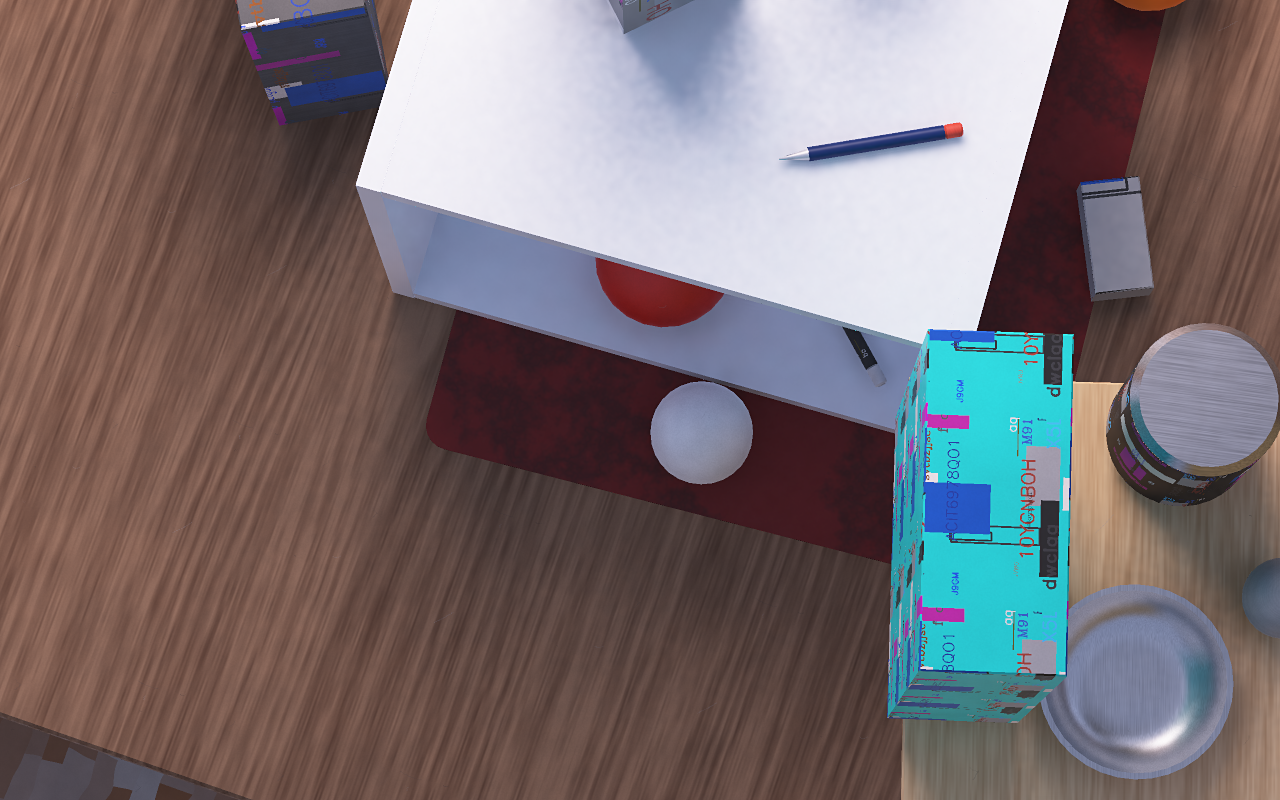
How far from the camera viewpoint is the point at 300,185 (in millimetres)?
2277

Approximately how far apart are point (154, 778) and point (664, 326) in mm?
1076

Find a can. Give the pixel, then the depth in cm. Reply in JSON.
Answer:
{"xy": [1194, 414], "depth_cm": 186.3}

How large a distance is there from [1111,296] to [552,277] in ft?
1.052

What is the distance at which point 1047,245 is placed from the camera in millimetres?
2268

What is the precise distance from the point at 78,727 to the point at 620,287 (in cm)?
39.6

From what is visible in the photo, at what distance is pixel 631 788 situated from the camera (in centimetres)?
221.9

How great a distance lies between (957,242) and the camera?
6.501 feet

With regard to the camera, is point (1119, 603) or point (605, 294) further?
point (605, 294)

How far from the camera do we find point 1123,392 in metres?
1.904

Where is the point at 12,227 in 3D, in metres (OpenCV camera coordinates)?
(-0.363, -0.100, 2.274)

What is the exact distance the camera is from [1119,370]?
2257 millimetres

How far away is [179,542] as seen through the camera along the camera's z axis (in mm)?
2243

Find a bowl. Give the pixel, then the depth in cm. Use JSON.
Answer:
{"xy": [1140, 683], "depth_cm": 194.8}

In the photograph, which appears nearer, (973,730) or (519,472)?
(973,730)

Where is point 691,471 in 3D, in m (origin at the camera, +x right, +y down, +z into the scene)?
(0.029, 0.040, 2.203)

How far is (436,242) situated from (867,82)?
0.357 meters

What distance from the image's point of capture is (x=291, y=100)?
223.2 cm

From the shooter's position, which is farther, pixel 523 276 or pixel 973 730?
pixel 523 276
